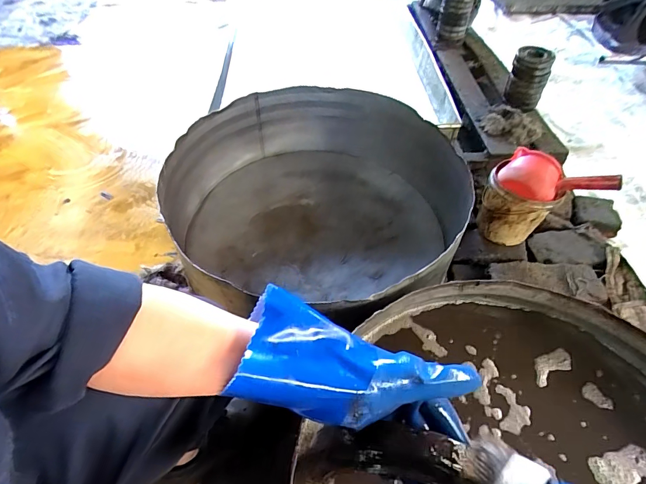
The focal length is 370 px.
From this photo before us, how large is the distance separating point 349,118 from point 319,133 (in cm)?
8.9

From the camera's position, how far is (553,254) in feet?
3.342

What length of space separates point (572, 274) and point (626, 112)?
996 mm

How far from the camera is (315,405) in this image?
1.085 ft

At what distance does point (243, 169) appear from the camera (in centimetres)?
97.1

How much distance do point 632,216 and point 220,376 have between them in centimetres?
135.8

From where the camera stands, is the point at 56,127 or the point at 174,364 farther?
the point at 56,127

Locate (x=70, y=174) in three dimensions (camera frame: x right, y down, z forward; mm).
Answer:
(-833, -225, 1234)

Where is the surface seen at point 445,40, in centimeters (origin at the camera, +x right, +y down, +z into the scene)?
(52.0, -85.7, 158.6)

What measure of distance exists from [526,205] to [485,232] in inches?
6.27

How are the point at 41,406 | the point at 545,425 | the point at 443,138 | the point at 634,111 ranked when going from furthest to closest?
the point at 634,111
the point at 443,138
the point at 545,425
the point at 41,406

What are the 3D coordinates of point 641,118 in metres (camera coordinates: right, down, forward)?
(1.257, -0.490, 1.473)

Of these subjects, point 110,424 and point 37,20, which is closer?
point 110,424

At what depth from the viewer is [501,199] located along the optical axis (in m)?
0.937

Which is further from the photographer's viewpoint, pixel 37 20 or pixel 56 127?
pixel 37 20

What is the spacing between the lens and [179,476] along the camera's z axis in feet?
2.143

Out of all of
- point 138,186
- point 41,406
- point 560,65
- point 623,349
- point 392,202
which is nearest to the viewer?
point 41,406

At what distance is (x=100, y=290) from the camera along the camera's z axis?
30.6 centimetres

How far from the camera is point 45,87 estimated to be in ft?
4.779

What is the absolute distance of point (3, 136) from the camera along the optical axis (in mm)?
1320

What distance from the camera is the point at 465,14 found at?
1460 millimetres

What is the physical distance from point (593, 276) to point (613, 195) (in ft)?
1.288

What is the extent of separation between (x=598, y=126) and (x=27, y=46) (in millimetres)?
2386
